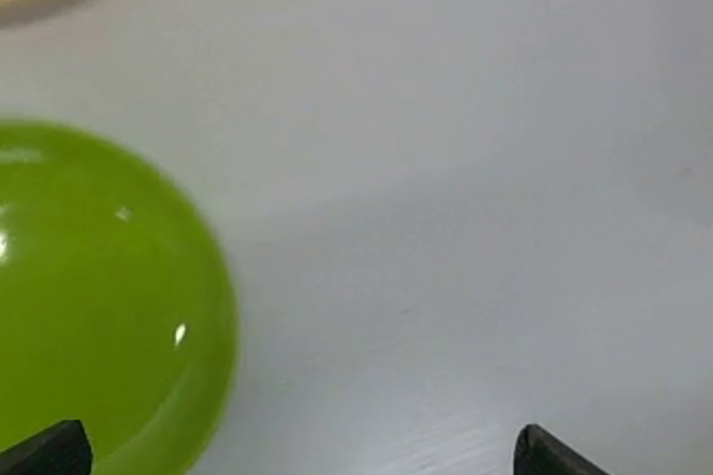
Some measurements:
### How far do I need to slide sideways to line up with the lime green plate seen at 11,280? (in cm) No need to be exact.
left 11

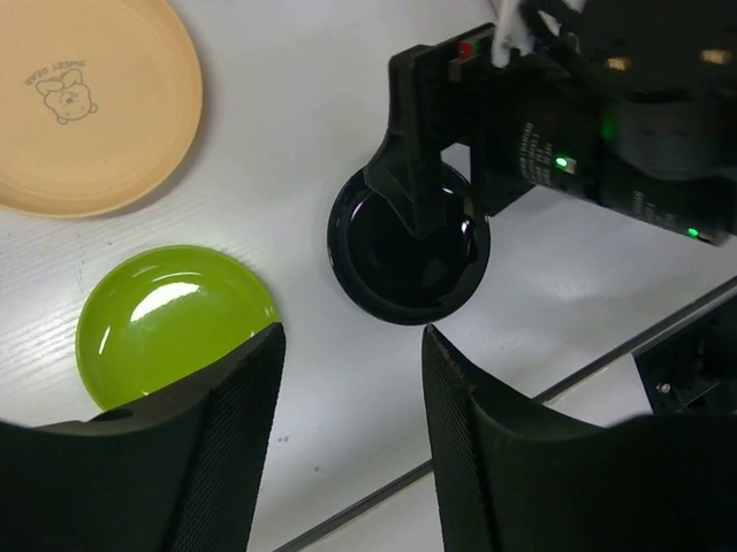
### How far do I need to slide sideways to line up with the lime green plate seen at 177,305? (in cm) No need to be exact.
left 15

